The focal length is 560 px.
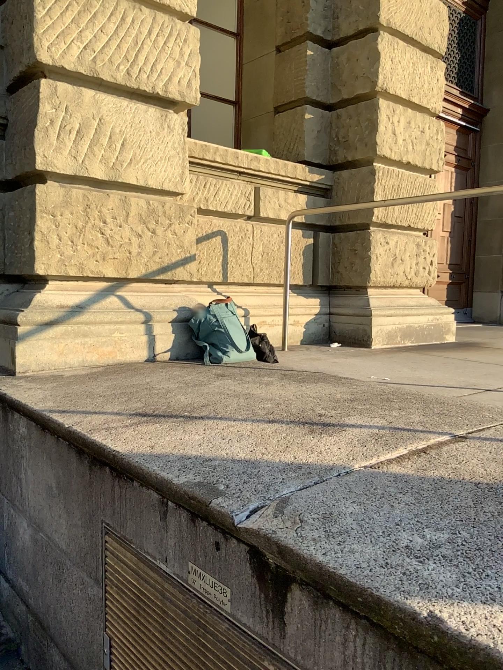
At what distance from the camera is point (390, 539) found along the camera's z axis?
38.8 inches

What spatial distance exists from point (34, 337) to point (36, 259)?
1.28 feet

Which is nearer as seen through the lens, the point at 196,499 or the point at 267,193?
the point at 196,499

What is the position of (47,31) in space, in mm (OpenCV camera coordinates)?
(-971, -1416, 2658)

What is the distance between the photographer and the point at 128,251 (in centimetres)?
306

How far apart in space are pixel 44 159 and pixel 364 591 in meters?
2.52

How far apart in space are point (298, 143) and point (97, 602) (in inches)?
151

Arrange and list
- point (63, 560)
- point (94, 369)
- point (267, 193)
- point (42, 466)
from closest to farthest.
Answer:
point (63, 560) < point (42, 466) < point (94, 369) < point (267, 193)

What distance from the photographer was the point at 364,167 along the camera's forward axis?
4.56m

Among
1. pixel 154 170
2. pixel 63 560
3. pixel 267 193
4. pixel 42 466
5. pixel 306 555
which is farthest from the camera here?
pixel 267 193

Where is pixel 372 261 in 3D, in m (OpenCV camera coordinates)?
(0.97, -0.53, 4.43)

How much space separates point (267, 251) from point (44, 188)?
1969mm

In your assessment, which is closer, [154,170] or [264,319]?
[154,170]

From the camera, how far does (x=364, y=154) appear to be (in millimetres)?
4539

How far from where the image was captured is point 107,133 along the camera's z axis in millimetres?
2941

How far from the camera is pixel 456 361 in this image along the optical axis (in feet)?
11.2

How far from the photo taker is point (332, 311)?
15.3ft

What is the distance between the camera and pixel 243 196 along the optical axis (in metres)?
4.16

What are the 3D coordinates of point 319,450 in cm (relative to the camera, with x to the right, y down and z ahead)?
(18, 33, 148)

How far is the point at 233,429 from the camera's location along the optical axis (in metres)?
1.67

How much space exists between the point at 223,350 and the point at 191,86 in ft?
5.12

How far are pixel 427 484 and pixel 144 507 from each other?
2.74 feet
